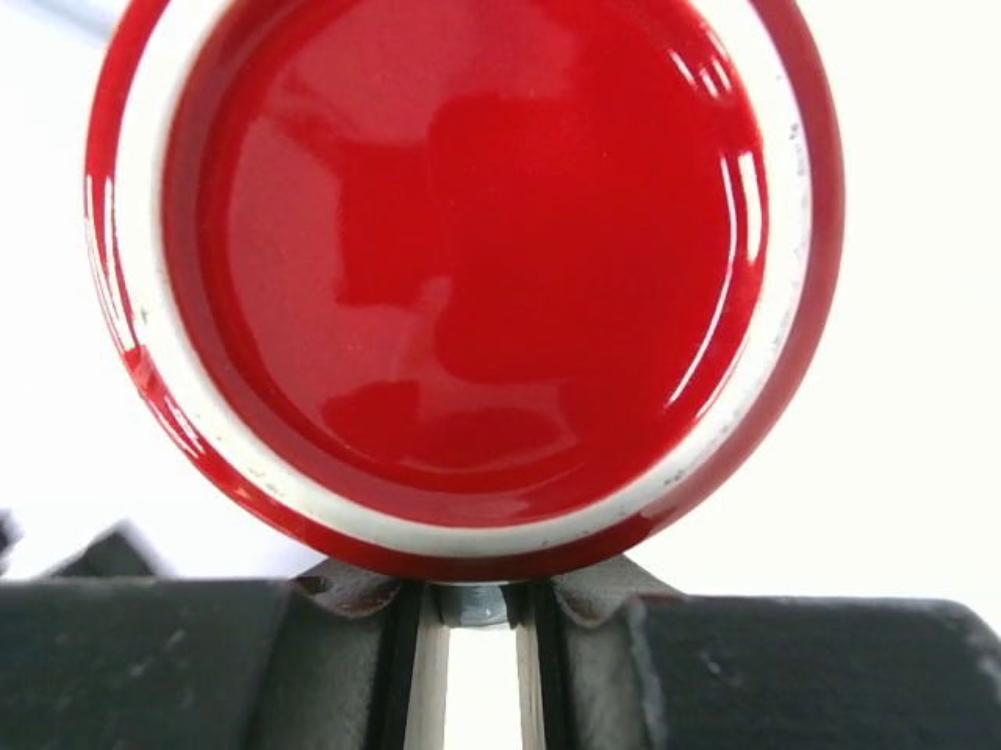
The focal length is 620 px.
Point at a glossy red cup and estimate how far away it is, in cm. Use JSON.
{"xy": [463, 277], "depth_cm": 8.5}
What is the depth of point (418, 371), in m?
0.09
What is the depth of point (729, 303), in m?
0.08
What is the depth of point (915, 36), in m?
0.39
